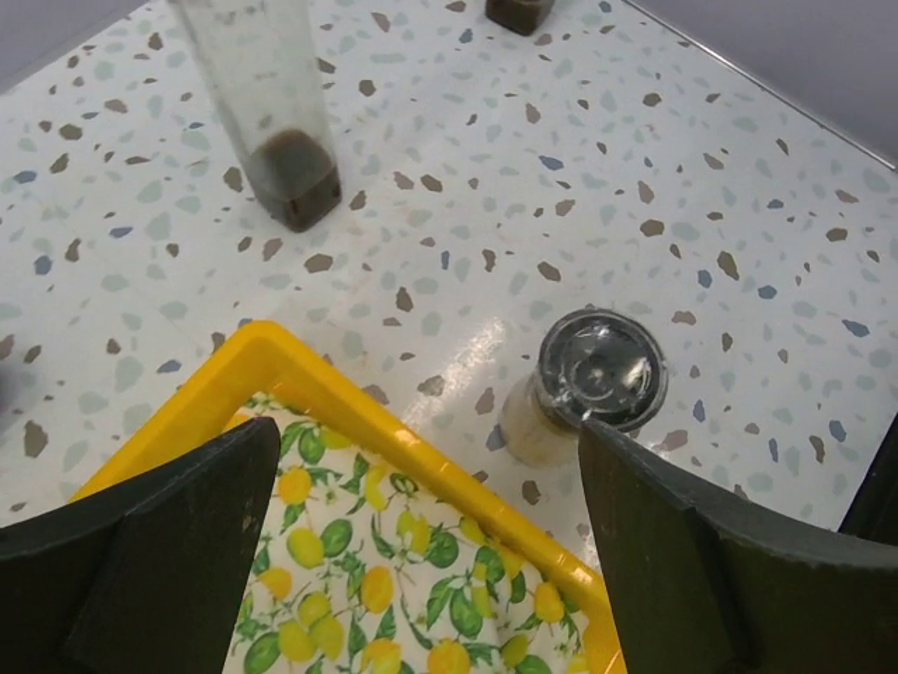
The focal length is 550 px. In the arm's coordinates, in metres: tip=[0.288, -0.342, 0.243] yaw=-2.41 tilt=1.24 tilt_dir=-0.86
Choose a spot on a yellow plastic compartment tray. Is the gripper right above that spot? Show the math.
Yellow plastic compartment tray: pixel (263, 358)
Going straight down, the gripper lands at: (423, 504)
Gap right in the picture ≈ -0.099 m
Gap up in the picture ≈ 0.085 m
Picture right, in the arm's axes = (cos(yaw), sin(yaw)) = (cos(-2.41), sin(-2.41)) = (-0.744, -0.668)
Picture up, in the arm's axes = (-sin(yaw), cos(yaw)) = (0.668, -0.744)
Move = gap right × picture right + gap up × picture up = -0.099 × (-0.744, -0.668) + 0.085 × (0.668, -0.744) = (0.130, 0.003) m
Target = tip + move = (0.288, -0.342) + (0.130, 0.003) = (0.418, -0.339) m
Distance to move = √(0.130² + 0.003²) = 0.130 m
Lined up (within 0.02 m)? 0.130 ≥ 0.02, so no
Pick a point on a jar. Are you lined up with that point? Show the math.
Jar: pixel (254, 49)
Going straight down, the gripper lands at: (423, 504)
Gap right in the picture ≈ -0.090 m
Gap up in the picture ≈ 0.207 m
Picture right, in the arm's axes = (cos(yaw), sin(yaw)) = (cos(-2.41), sin(-2.41)) = (-0.744, -0.668)
Picture up, in the arm's axes = (-sin(yaw), cos(yaw)) = (0.668, -0.744)
Move = gap right × picture right + gap up × picture up = -0.090 × (-0.744, -0.668) + 0.207 × (0.668, -0.744) = (0.205, -0.094) m
Target = tip + move = (0.288, -0.342) + (0.205, -0.094) = (0.493, -0.436) m
Distance to move = √(0.205² + (-0.094)²) = 0.226 m
Lined up (within 0.02 m)? 0.226 ≥ 0.02, so no
